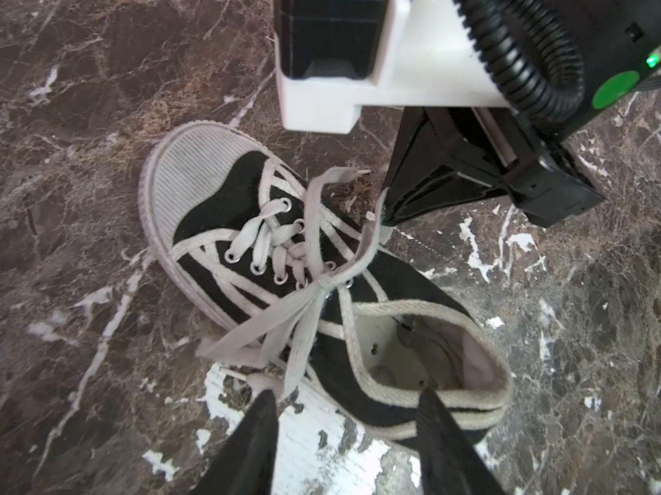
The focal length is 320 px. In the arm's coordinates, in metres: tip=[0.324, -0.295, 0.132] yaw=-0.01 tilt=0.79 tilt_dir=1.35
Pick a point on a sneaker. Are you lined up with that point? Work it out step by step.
Sneaker: pixel (324, 308)
Spot straight below the gripper: (311, 377)
Error right in the image ≈ 0.005 m
Error up in the image ≈ 0.031 m
Image right, in the arm's axes = (cos(yaw), sin(yaw)) = (cos(-0.01), sin(-0.01)) = (1.000, -0.010)
Image up, in the arm's axes = (-sin(yaw), cos(yaw)) = (0.010, 1.000)
Move = error right * image right + error up * image up = 0.005 * (1.000, -0.010) + 0.031 * (0.010, 1.000) = (0.005, 0.031) m
Target = tip + move = (0.324, -0.295) + (0.005, 0.031) = (0.329, -0.264) m
Length of the move = sqrt(0.005^2 + 0.031^2) = 0.031 m
Lined up (within 0.02 m)? 0.031 >= 0.02, so no
